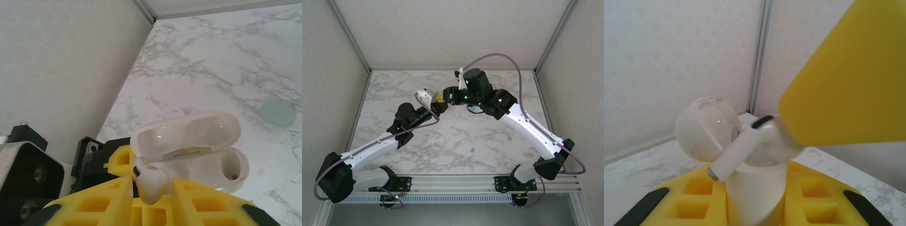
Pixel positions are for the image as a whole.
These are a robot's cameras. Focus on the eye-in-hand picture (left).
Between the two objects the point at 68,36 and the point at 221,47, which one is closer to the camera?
the point at 221,47

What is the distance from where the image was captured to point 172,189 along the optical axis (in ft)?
0.29

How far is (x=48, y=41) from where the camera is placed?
0.55 meters

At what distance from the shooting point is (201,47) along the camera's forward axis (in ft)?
1.86

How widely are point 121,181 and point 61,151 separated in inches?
26.33

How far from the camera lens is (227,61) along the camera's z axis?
19.53 inches

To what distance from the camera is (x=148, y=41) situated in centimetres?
73.3

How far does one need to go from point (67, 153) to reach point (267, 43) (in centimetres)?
71.6

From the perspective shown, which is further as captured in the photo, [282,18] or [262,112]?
[282,18]

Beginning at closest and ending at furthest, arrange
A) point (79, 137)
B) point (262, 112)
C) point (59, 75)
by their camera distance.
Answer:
point (262, 112)
point (59, 75)
point (79, 137)

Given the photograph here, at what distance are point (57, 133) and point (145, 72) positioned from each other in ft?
1.22

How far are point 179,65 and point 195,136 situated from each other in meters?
0.52

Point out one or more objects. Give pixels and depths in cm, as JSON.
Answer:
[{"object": "pale green disc", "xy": [278, 113], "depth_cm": 38.0}, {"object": "white earbud", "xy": [150, 179], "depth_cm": 8.6}, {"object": "charging case", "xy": [203, 156], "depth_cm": 10.5}]

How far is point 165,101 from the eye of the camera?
1.862ft

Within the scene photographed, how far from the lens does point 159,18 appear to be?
76.5 centimetres

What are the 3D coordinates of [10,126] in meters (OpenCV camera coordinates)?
(-0.405, 0.034, 0.530)

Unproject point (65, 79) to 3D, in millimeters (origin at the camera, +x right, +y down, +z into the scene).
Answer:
(-285, -118, 612)

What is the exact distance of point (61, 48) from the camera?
58.0 centimetres
